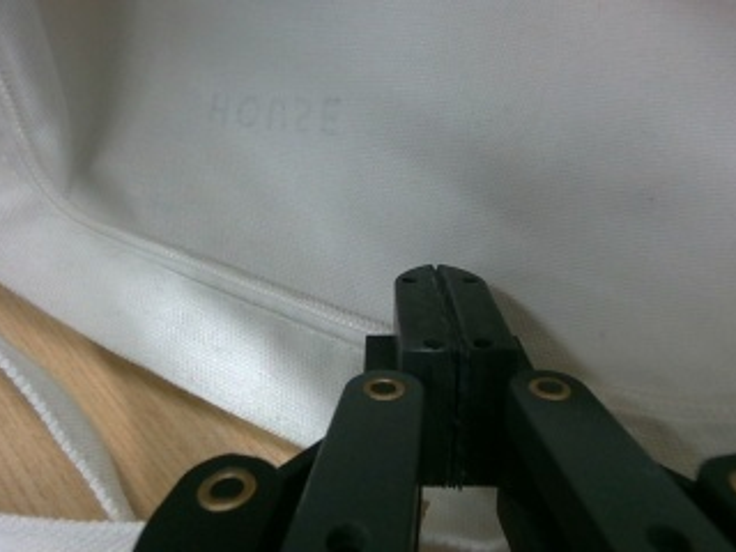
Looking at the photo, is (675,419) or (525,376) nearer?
(525,376)

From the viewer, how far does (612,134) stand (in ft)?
0.323

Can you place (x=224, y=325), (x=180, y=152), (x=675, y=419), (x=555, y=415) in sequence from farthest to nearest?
1. (x=180, y=152)
2. (x=224, y=325)
3. (x=675, y=419)
4. (x=555, y=415)

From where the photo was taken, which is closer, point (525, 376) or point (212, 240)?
point (525, 376)

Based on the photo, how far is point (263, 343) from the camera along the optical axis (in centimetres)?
12.3

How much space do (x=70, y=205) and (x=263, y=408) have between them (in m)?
0.104

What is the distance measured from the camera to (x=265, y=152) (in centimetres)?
13.8

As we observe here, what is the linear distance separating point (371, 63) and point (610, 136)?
2.53 inches

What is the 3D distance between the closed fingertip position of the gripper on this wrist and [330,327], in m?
0.026

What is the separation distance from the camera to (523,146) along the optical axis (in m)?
0.098

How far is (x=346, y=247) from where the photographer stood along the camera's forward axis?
0.421 ft

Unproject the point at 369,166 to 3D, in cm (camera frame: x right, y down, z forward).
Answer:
(0.0, -2.7, 12.2)

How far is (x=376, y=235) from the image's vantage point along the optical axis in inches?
4.92

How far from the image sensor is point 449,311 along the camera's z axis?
89 millimetres

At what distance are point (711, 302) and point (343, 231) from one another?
0.269ft

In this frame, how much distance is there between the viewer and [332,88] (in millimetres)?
131

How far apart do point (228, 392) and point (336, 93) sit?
0.081 metres

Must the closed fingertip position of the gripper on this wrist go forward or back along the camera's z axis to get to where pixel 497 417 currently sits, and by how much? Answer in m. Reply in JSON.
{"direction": "back", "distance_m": 0.036}

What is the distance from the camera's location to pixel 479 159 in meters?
0.104

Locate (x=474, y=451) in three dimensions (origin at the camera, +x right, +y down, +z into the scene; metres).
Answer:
(0.017, 0.027, 0.077)

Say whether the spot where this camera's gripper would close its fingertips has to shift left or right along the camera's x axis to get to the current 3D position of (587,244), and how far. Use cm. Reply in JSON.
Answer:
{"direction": "right", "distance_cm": 2.9}

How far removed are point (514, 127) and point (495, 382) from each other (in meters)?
0.059

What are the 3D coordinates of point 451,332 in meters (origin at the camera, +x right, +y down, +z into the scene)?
(0.014, 0.009, 0.081)

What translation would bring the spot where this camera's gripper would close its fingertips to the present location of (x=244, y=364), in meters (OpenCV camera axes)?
(-0.044, 0.015, 0.010)

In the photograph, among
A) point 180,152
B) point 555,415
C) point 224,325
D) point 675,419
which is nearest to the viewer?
point 555,415

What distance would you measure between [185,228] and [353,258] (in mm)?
56

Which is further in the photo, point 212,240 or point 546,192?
point 212,240
